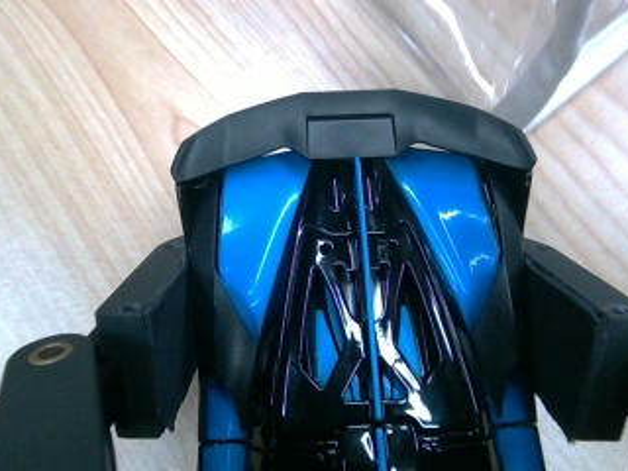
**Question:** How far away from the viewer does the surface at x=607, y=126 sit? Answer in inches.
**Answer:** 5.0 in

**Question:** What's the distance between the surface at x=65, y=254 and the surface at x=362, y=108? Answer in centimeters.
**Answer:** 8.6 cm

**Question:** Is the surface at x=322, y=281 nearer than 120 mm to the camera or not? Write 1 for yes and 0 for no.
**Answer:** 1

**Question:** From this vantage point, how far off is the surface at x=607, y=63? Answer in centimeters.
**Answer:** 13.3 cm

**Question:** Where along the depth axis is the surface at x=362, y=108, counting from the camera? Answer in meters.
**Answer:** 0.077 m

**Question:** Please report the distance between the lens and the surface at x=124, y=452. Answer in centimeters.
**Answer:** 9.2 cm

